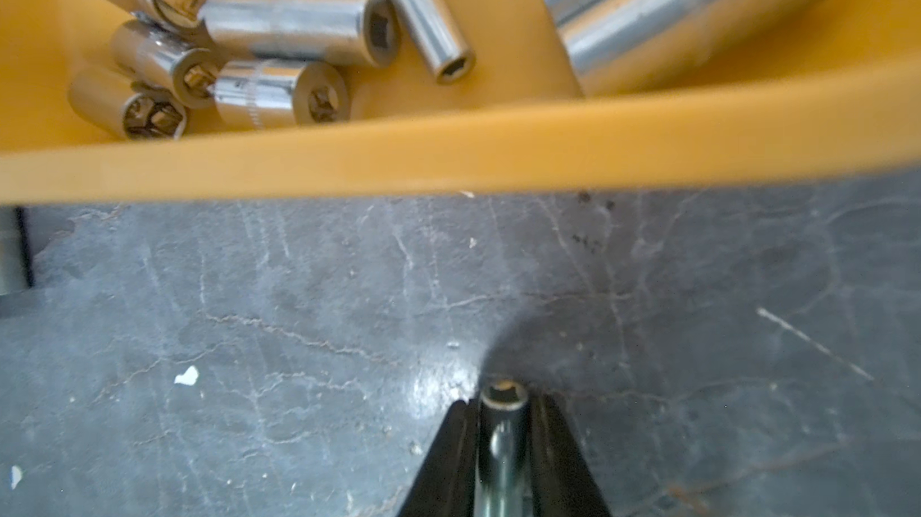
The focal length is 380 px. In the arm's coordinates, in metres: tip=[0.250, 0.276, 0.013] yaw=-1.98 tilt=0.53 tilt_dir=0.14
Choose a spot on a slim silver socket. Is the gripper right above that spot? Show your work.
Slim silver socket: at (502, 415)
Where the gripper would land: (504, 417)
Offset right in the image ≈ 0.003 m
Offset up in the image ≈ 0.006 m
Image right, in the arm's axes = (cos(yaw), sin(yaw)) = (cos(-1.98), sin(-1.98)) = (-0.398, -0.917)
Image up, in the arm's axes = (-sin(yaw), cos(yaw)) = (0.917, -0.398)
Move = offset right × image right + offset up × image up = 0.003 × (-0.398, -0.917) + 0.006 × (0.917, -0.398) = (0.004, -0.005) m
New position = tip + move = (0.250, 0.276) + (0.004, -0.005) = (0.254, 0.271) m
Length of the move = √(0.004² + (-0.005)²) = 0.006 m
Lined up (within 0.02 m)? 0.006 < 0.02, so yes
